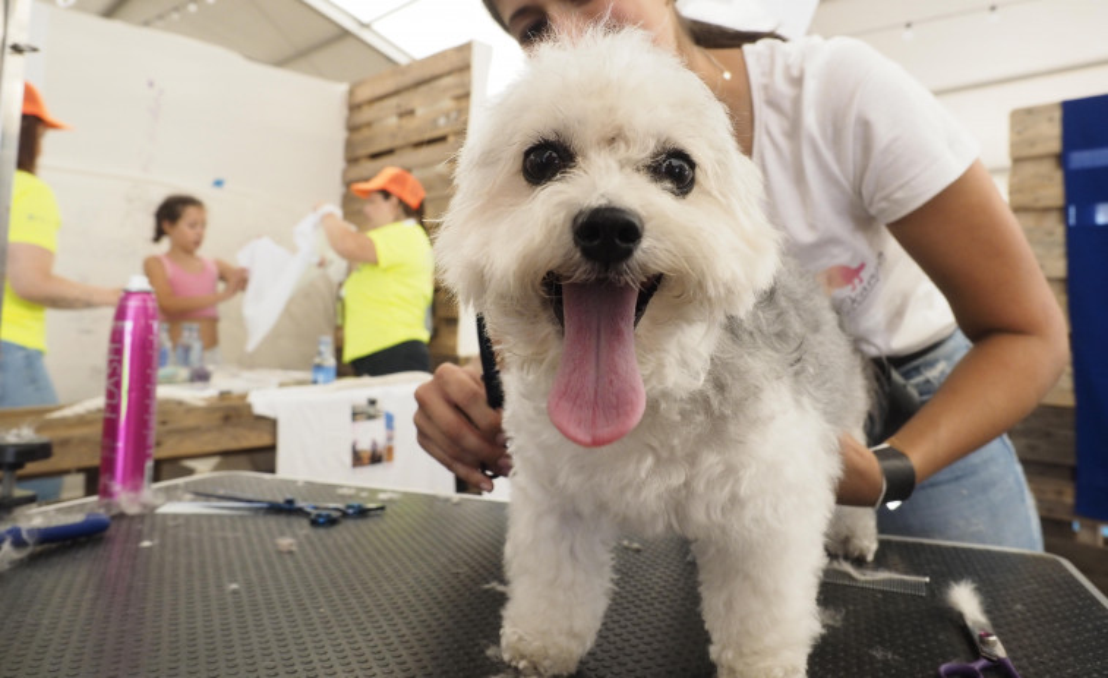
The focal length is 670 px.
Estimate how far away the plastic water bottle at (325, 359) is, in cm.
304.3
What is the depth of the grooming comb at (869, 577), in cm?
92.6
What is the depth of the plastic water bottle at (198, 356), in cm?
312.7
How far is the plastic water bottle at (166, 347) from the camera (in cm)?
304.2
